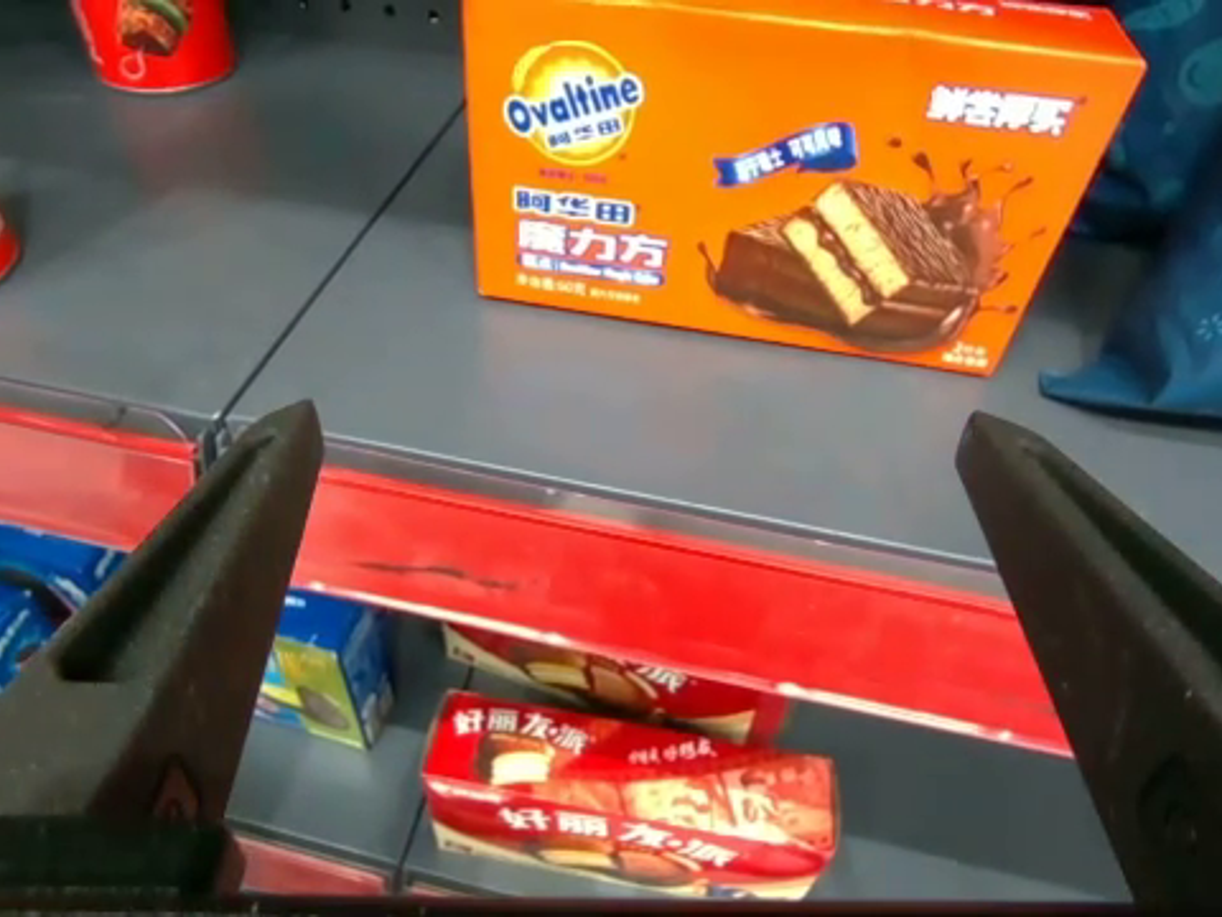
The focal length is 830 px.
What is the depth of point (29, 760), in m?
0.066
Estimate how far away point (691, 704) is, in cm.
56.3
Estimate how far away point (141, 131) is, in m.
0.389
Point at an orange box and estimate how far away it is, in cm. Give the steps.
Location: (798, 177)
Edges: (472, 188), (1085, 188)
Size in the image = 1085 − 472 = 613 px
Actual size ≈ 17.9 cm
Depth = focal length × actual size / size in the image = 830 × 17.9 / 613 = 24.2 cm
